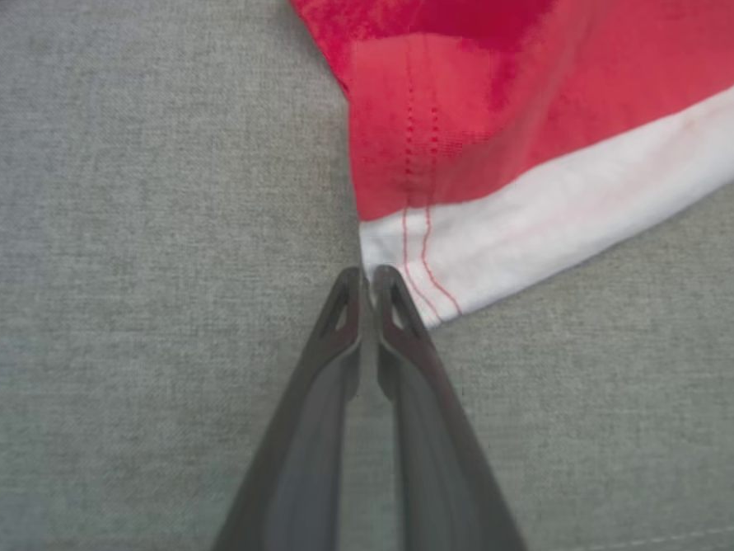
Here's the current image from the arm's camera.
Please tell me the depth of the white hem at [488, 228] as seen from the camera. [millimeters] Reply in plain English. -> From the lens, the white hem at [488, 228] is about 113 millimeters away.
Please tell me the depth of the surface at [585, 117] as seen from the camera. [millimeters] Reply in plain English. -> From the lens, the surface at [585, 117] is about 120 millimeters away.
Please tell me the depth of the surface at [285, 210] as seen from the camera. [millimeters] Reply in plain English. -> From the lens, the surface at [285, 210] is about 110 millimeters away.
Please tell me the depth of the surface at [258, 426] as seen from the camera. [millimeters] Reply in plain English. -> From the lens, the surface at [258, 426] is about 101 millimeters away.
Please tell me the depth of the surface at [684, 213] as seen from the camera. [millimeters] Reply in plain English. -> From the lens, the surface at [684, 213] is about 125 millimeters away.
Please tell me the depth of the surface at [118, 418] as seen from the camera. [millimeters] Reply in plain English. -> From the lens, the surface at [118, 418] is about 97 millimeters away.
